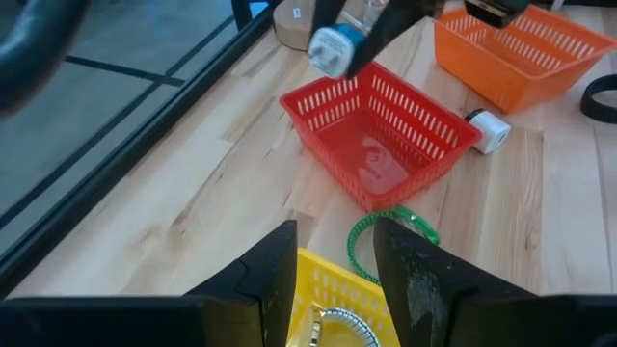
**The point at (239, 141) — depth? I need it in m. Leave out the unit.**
0.360

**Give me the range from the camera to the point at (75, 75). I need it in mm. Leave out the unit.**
2252

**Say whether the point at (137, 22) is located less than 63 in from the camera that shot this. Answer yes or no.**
no

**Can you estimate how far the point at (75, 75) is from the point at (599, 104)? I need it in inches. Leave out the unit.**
112.9

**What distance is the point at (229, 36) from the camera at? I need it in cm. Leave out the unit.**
235.6

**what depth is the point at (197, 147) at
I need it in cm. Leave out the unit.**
36.1

